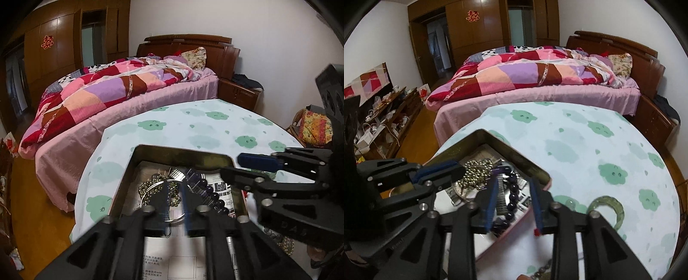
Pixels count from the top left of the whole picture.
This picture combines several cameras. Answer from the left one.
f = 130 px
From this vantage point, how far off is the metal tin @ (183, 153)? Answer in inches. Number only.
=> 7.7
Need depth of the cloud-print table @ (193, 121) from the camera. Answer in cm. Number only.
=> 33.0
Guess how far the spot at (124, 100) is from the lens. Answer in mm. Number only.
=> 759
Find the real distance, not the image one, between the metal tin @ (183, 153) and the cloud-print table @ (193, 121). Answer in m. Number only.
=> 0.159
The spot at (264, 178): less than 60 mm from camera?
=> no
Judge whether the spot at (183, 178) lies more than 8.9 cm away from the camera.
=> yes
